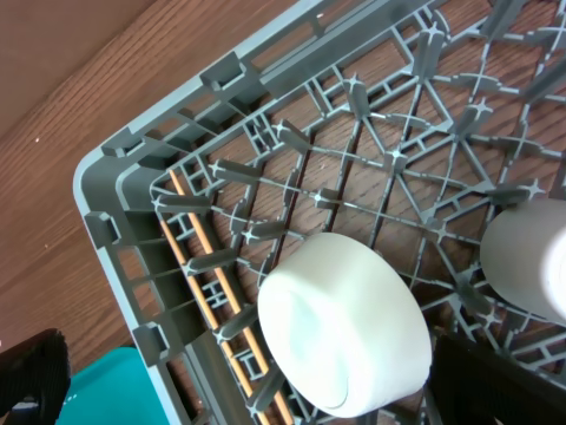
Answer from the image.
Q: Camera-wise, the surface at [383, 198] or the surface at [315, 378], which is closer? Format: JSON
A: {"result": "surface at [315, 378]"}
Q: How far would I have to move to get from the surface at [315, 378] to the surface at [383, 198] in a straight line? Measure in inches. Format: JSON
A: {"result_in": 5.8}
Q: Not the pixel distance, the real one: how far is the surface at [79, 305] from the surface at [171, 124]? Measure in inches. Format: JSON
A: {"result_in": 9.8}
